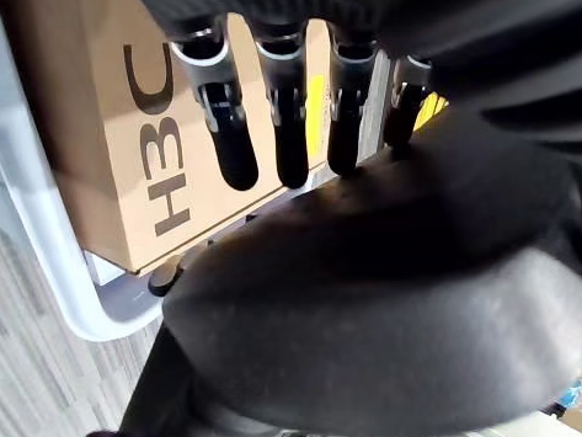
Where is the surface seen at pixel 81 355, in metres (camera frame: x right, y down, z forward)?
(-0.521, 0.345, 1.046)

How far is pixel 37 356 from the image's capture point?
948 millimetres

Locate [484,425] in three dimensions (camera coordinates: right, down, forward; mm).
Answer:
(58, 62, 109)

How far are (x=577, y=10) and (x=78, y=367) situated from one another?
1220mm

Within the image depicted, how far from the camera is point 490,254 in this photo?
0.10 m

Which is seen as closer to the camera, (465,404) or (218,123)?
(465,404)

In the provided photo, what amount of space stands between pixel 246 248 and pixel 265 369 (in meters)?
0.04

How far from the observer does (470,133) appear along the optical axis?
142 millimetres

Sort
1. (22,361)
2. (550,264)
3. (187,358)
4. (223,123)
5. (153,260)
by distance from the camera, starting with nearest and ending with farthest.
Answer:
(550,264) → (223,123) → (187,358) → (153,260) → (22,361)

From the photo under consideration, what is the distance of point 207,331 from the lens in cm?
14.6

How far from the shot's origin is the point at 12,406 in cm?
94.7

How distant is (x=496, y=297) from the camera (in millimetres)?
99

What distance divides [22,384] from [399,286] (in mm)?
1104

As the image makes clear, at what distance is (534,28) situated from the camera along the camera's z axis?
0.212ft

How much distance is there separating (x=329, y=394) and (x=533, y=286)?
7.4cm

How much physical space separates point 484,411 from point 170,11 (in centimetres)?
13.8

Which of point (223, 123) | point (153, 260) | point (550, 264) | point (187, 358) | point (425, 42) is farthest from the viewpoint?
point (153, 260)

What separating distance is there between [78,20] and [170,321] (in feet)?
0.69

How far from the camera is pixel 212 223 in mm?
399

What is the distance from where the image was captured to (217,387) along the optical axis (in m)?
0.15

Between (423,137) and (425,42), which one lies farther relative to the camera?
(423,137)

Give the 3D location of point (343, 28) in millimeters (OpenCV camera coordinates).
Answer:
(16, -56, 113)

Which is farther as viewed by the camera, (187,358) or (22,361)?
(22,361)
